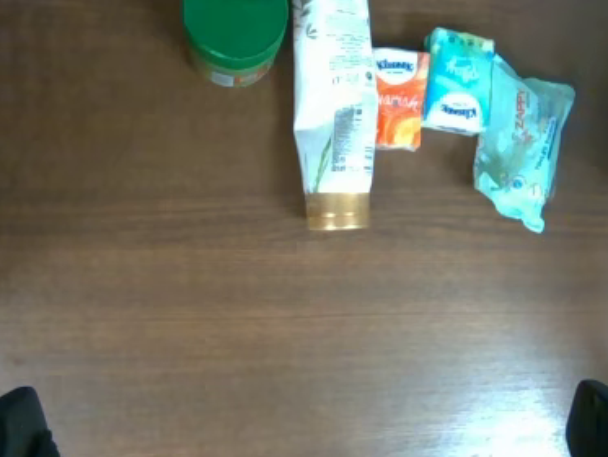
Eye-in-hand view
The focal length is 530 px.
From the lens, the surface at 473,115 is about 41.2 cm away.
The range offset of the surface at 584,310 beyond the surface at 334,147 is 8.2 cm.
The camera's distance to the surface at 126,137 comes out to 40.3 cm.
The direct distance between the surface at 334,147 and the surface at 584,310 works out to 27.4 cm.
Seen from the camera, the surface at 75,157 lies at a depth of 39.8 cm.
Along the camera's viewing axis, the surface at 476,271 is 44.8 cm out.
The vector from the surface at 79,408 to the surface at 126,137 has a length of 20.9 cm.
The distance from the camera to the surface at 79,408 is 40.4 cm.
